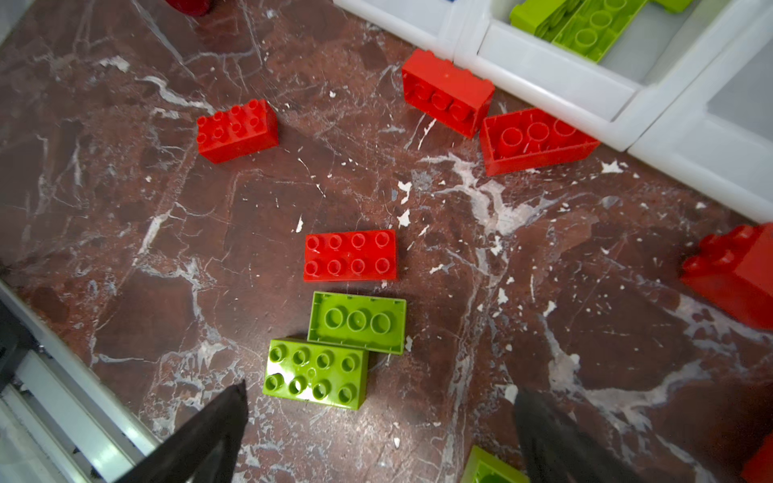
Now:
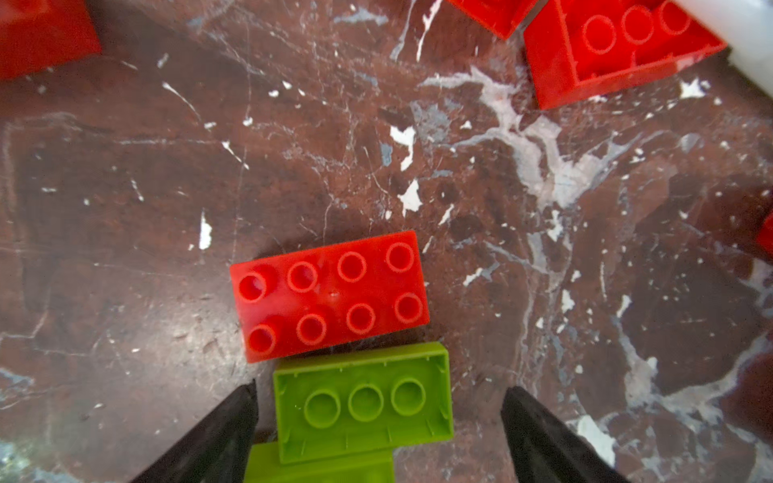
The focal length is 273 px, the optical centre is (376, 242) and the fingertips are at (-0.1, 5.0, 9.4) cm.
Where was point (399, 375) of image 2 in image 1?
[378, 309]
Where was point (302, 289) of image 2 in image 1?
[334, 247]
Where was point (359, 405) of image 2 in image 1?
[354, 320]
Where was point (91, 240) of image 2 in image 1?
[254, 222]
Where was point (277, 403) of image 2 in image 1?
[312, 306]
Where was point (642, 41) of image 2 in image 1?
[541, 139]
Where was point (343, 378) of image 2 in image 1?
[348, 302]
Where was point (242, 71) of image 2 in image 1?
[331, 154]
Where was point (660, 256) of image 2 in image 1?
[583, 278]
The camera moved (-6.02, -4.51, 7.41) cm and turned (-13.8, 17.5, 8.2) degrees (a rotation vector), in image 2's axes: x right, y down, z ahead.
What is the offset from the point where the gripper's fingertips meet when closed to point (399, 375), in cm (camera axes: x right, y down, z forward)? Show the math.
In image 1: (378, 309)
Lens distortion: small
With the camera's turn undone = (378, 309) rotated by (13.8, -17.5, -8.2) degrees = (298, 248)
Parallax in y = 248 − 375 = -127 px
Pixels from centre = 248 − 242 = 6 px
Depth = (focal length × move down − pixels from centre × move ahead) / parallax = (273 × (-4.51) − 6 × 7.41) / (-127) = (-1231.23 − 44.46) / (-127) = -1275.69 / (-127) = 10.0 cm
Right of the camera ≈ 0.9 cm
Down from the camera ≈ 4.6 cm
From the fingertips = (right, down, depth) − fingertips = (0.9, 4.6, 10.0) − (-0.1, 5.0, 9.4) = (1.0, -0.4, 0.6) cm
Between the fingers? maybe
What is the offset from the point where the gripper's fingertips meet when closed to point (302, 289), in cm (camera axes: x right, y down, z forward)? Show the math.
In image 1: (334, 247)
Lens distortion: small
With the camera's turn undone = (334, 247) rotated by (13.8, -17.5, -8.2) degrees = (235, 190)
Parallax in y = 190 − 289 = -99 px
Pixels from centre = 190 − 242 = -52 px
Depth = (focal length × move down − pixels from centre × move ahead) / parallax = (273 × (-4.51) − (-52) × 7.41) / (-99) = (-1231.23 − (-385.32)) / (-99) = -845.91 / (-99) = 8.5 cm
Right of the camera = (x − centre x) × depth / focal length = (302 − 376) × 8.5 / 273 = -2.3 cm
Down from the camera = (y − centre y) × depth / focal length = (289 − 242) × 8.5 / 273 = 1.5 cm
From the fingertips = (right, down, depth) − fingertips = (-2.3, 1.5, 8.5) − (-0.1, 5.0, 9.4) = (-2.2, -3.5, -0.9) cm
Between the fingers? no
